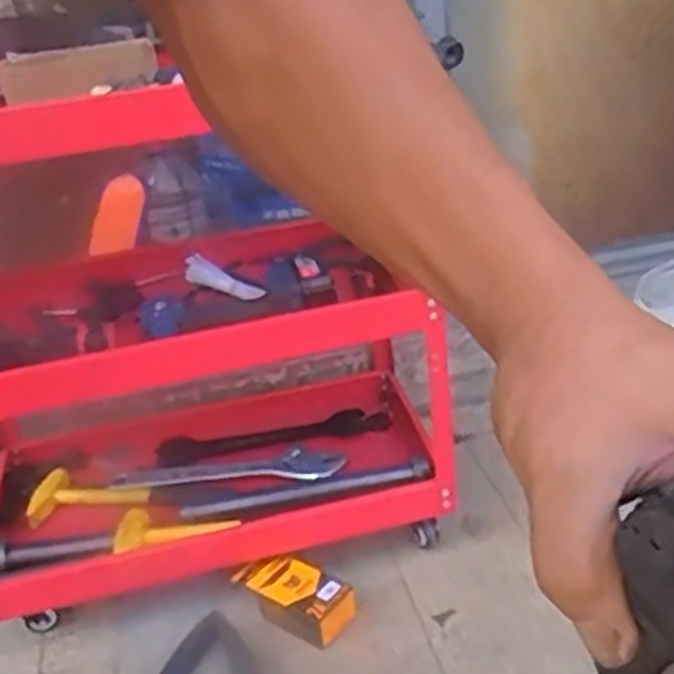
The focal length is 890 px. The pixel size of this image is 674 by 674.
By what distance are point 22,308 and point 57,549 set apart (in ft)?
1.083

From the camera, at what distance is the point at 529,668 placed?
3.514 ft

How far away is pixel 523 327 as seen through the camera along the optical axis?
0.862 ft

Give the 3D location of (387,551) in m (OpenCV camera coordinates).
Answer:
(0.072, 0.305, 1.276)

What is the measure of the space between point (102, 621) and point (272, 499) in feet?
0.899

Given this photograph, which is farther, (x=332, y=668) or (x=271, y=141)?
(x=332, y=668)

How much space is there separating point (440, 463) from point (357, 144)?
0.966 m

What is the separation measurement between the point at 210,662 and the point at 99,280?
1.806ft

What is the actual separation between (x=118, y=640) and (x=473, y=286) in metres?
1.056

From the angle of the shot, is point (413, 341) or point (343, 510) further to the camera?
point (413, 341)

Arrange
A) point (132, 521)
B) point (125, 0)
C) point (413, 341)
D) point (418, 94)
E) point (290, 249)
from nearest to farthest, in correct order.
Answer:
point (418, 94)
point (132, 521)
point (290, 249)
point (413, 341)
point (125, 0)

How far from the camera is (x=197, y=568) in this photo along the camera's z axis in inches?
48.12

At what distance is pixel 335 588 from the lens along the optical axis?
1165 mm

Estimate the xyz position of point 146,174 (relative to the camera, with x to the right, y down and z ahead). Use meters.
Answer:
(-0.382, -0.327, 1.791)

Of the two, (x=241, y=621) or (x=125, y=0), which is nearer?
(x=241, y=621)

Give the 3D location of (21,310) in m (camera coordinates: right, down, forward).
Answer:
(-0.436, -0.038, 1.253)

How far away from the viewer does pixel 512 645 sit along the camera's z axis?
43.43 inches

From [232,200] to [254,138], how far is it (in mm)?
1584

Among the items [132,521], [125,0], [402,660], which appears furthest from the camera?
[125,0]

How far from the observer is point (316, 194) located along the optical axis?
0.309 m

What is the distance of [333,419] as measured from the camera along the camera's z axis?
4.815 ft

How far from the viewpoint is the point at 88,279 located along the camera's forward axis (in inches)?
52.26

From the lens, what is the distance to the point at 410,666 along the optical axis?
1104 mm
